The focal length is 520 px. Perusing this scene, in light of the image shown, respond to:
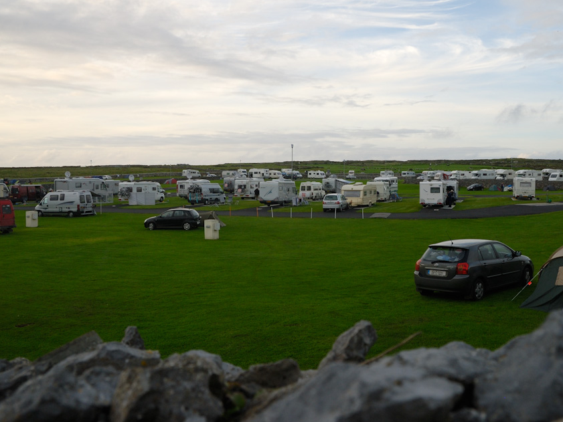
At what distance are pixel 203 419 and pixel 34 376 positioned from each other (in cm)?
270

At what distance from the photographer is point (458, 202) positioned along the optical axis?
55265mm

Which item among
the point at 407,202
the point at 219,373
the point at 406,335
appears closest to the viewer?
the point at 219,373

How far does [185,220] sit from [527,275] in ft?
78.7

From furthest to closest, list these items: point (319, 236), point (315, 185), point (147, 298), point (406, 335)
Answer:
point (315, 185), point (319, 236), point (147, 298), point (406, 335)

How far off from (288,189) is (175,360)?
53407 mm

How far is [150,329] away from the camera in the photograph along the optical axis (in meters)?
12.5

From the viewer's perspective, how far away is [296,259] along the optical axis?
23.2 m

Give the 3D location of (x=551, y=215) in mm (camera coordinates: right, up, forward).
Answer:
(20010, -349, 38041)

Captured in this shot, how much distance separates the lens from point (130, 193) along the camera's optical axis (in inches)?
2685

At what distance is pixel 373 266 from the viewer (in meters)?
20.8

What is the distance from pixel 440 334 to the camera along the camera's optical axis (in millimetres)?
11381

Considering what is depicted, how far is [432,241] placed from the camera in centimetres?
2843

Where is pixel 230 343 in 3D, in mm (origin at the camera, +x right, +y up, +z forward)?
(-1093, -2853, 11262)

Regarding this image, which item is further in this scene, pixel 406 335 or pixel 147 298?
pixel 147 298

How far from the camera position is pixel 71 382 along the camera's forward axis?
5122mm

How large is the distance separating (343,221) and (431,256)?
2559 centimetres

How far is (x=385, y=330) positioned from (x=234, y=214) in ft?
124

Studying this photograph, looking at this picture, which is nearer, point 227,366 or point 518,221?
point 227,366

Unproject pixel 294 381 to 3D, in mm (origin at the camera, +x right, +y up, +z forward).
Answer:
(157, -1995, 6092)

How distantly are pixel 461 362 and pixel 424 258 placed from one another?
34.6ft

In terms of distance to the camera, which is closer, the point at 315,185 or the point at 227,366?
the point at 227,366

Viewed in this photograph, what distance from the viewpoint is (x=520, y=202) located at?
173ft
